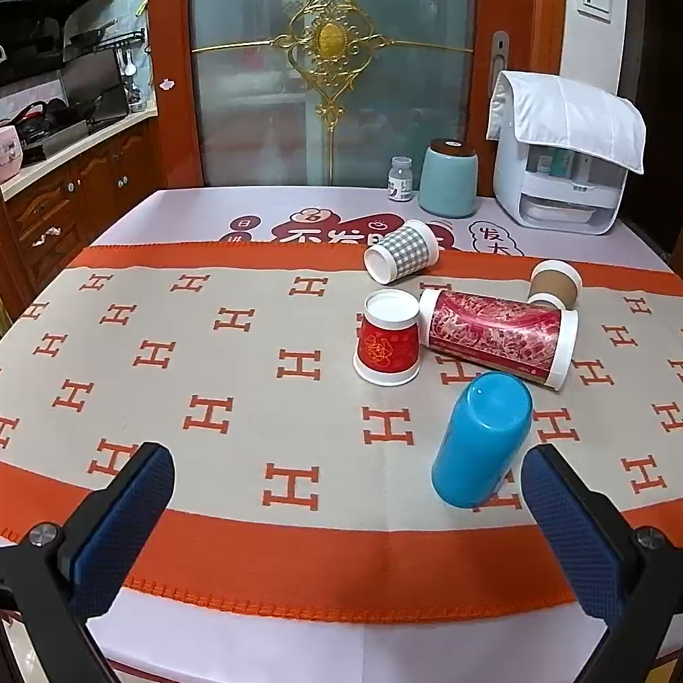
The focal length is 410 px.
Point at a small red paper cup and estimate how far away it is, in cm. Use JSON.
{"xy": [387, 346], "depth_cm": 39.7}
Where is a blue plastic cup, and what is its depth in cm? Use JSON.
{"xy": [488, 425], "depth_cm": 26.1}
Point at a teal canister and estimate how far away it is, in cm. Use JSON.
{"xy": [451, 164], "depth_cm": 68.9}
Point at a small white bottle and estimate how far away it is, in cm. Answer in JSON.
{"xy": [399, 189], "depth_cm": 79.3}
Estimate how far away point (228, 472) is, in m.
0.338
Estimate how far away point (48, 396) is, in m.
0.389
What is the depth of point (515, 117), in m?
0.592
